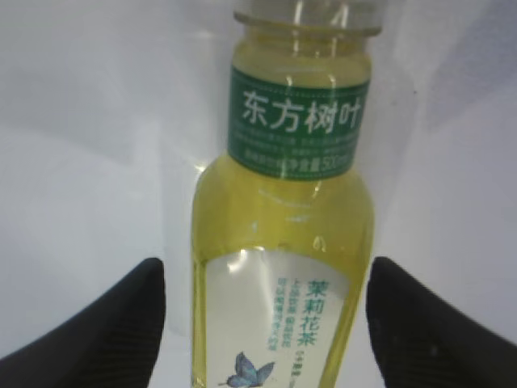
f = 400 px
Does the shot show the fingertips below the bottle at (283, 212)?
Yes.

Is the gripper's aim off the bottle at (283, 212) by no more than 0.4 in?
No.

